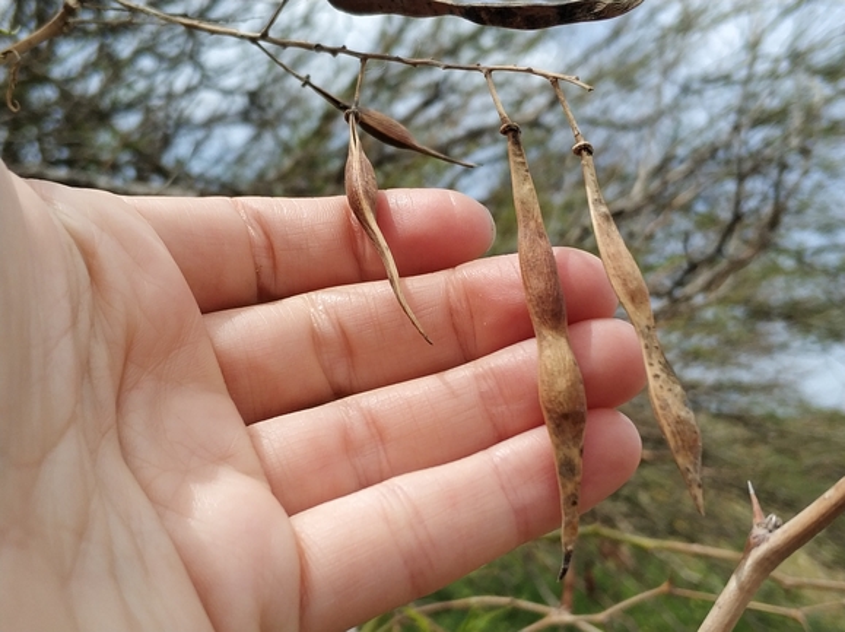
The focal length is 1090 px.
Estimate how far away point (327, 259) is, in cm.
20.0
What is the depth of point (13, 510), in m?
0.147
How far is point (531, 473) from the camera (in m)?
0.179
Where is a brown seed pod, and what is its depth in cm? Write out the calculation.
Pixel: (549, 340)
Edge pixels: (488, 78), (562, 577)
Size in the image = sqrt((562 - 488)^2 + (577 - 78)^2) = 504 px
True size ≈ 8.1 cm
Depth = focal length * true size / size in the image = 1090 * 8.1 / 504 = 17.5 cm
